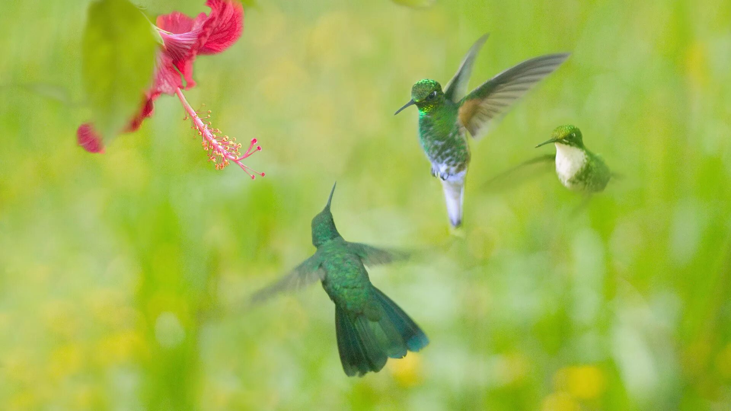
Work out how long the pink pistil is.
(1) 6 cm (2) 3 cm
1
